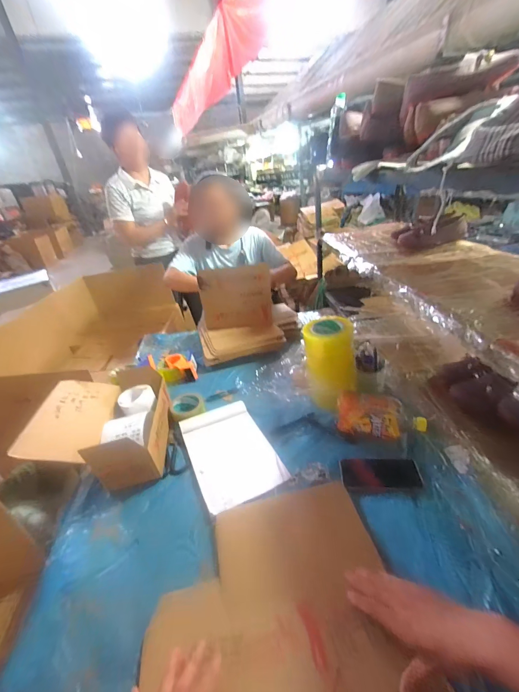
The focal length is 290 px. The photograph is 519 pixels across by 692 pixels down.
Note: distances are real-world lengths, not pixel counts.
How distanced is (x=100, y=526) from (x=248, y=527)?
31.5 centimetres

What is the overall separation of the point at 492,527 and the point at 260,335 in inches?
32.98

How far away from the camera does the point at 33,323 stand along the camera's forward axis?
1.378m

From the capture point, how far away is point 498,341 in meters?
0.534

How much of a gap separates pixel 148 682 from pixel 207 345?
853 mm

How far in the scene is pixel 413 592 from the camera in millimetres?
429

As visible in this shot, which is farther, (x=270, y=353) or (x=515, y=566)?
(x=270, y=353)

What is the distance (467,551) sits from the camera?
0.512 m

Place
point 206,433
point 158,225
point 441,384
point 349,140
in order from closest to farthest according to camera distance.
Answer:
point 206,433, point 441,384, point 349,140, point 158,225

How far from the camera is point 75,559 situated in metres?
0.541

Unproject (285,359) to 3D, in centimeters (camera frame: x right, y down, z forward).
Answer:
(8.9, 4.4, 97.9)

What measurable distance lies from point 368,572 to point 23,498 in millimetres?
1010

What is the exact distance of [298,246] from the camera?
268.6 centimetres

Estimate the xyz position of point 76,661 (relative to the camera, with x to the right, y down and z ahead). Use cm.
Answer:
(-27.0, 46.6, 42.8)

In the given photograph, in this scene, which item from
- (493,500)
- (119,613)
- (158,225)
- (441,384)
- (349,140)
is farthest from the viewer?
(158,225)

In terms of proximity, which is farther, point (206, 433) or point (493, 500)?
point (206, 433)

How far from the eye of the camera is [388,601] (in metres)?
0.429

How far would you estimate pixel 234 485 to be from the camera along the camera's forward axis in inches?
25.73

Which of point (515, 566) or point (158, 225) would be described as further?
point (158, 225)

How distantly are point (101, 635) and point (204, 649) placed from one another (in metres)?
0.168

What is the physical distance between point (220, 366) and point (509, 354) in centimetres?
83.4

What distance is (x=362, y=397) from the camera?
717mm

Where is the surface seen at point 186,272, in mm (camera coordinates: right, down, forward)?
(-328, -332, 1302)
